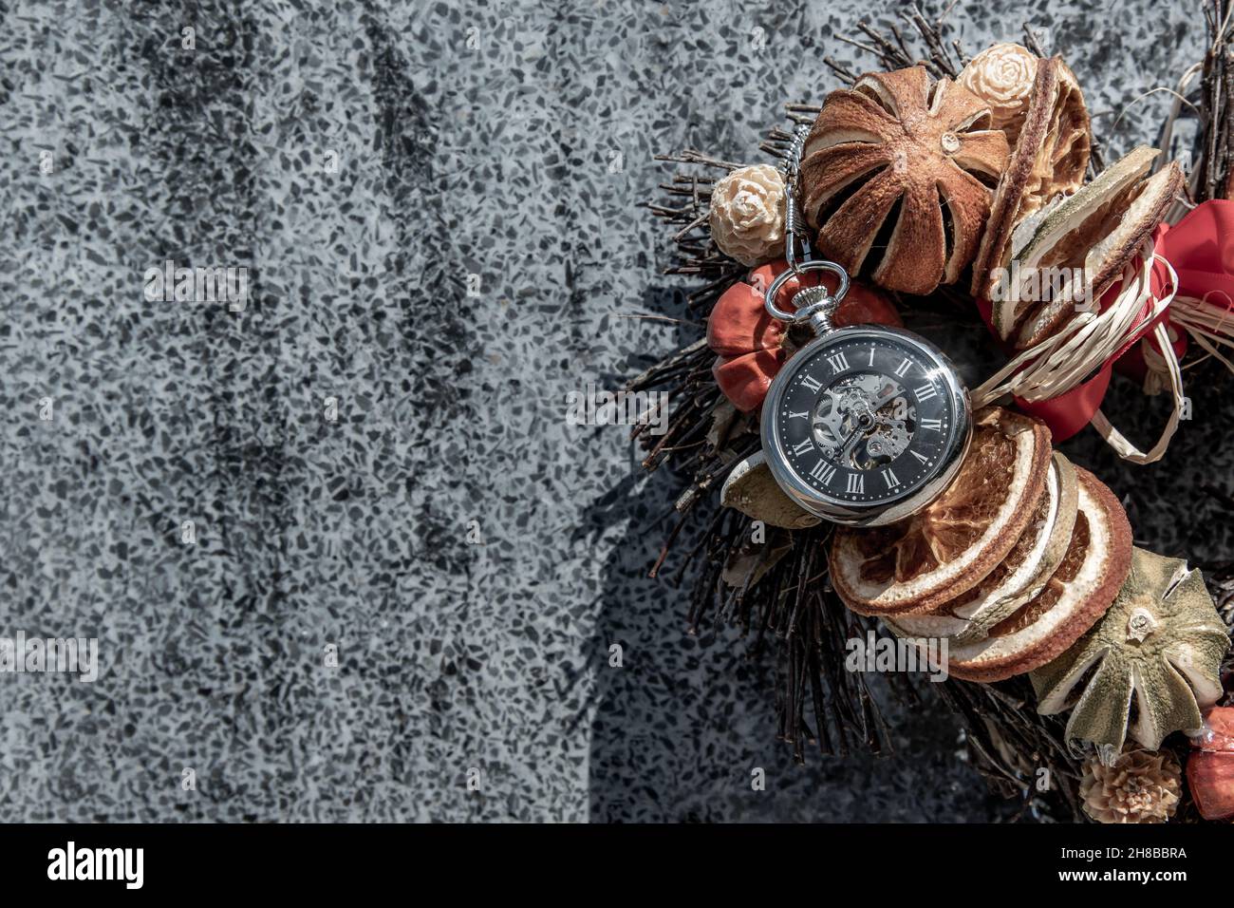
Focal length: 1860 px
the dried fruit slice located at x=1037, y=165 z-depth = 0.42 m.
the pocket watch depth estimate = 0.41 m.
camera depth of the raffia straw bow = 0.41 m.
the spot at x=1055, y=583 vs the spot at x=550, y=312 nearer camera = The spot at x=1055, y=583.
